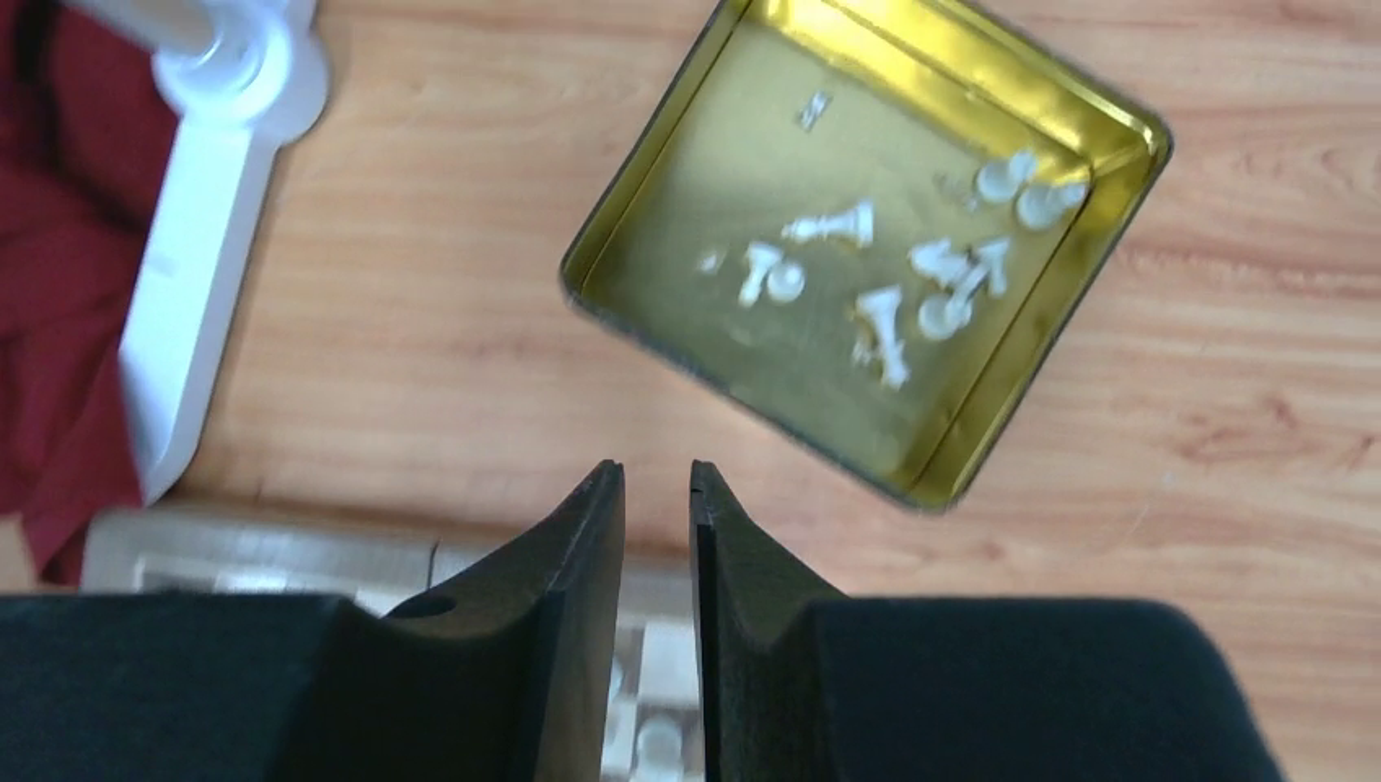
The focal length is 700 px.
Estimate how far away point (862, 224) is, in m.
0.301
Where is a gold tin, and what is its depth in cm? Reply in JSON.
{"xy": [951, 93], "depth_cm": 30.1}
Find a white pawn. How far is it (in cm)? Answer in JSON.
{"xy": [850, 224], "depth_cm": 30.2}
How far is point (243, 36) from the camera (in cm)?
26.8
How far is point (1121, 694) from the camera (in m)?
0.030
